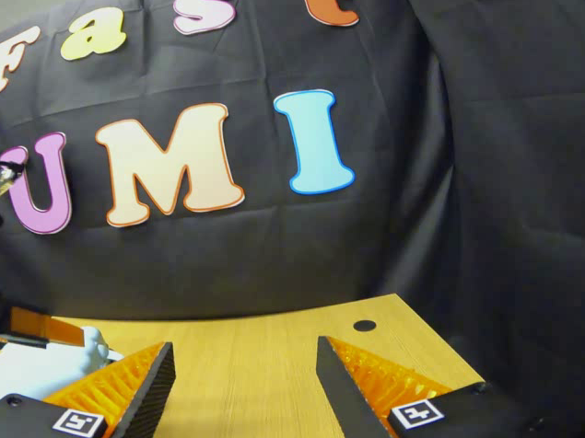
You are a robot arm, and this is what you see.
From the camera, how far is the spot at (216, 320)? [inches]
Around 28.4 in.
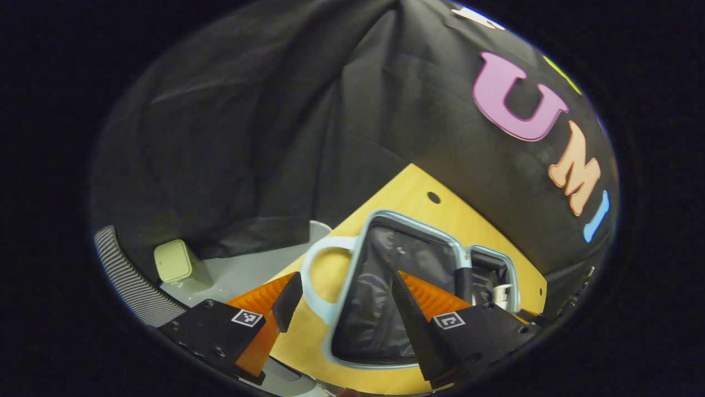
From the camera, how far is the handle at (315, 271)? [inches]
Around 9.3 in.
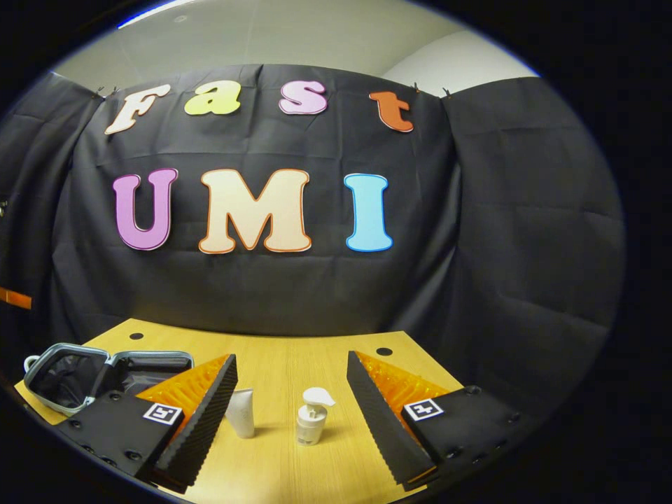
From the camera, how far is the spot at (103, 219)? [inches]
Around 18.5 in.
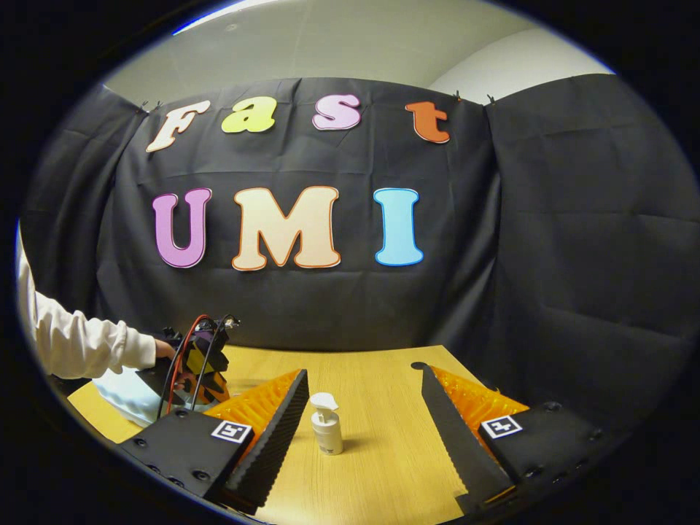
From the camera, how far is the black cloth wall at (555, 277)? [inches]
Around 21.6 in.
